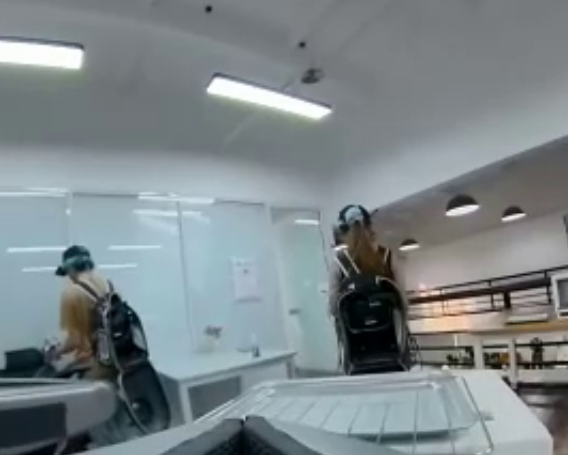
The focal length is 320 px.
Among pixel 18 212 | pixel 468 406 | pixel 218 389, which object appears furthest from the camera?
pixel 218 389

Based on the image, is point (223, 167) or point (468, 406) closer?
point (468, 406)

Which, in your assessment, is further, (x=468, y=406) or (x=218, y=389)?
(x=218, y=389)

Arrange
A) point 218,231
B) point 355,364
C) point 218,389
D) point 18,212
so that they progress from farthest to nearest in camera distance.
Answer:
1. point 218,231
2. point 218,389
3. point 18,212
4. point 355,364

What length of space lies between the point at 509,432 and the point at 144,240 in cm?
303.7

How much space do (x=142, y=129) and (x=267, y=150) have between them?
5.248ft

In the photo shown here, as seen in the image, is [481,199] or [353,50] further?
[481,199]

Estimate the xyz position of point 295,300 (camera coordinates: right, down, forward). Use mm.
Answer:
(149, 855, 3759)

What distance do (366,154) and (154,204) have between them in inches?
101.82

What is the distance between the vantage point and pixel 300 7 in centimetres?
274.7

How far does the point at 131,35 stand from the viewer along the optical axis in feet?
7.937

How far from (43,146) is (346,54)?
3191 millimetres

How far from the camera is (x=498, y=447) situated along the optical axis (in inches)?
9.01

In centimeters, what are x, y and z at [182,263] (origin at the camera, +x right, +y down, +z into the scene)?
(-97.8, 34.4, 300.3)

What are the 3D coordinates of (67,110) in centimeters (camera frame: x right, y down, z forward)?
(-211.0, -123.2, 274.0)

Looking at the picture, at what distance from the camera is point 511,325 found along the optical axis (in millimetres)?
1981

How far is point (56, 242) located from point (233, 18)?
8.402ft

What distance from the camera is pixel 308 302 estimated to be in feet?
12.776

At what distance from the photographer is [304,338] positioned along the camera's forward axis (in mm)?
3670

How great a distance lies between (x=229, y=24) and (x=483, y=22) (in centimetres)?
244.9

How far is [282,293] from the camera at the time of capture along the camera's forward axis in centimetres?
364.3

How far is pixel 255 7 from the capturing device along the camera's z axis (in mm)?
2663

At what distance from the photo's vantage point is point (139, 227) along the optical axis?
2876 mm
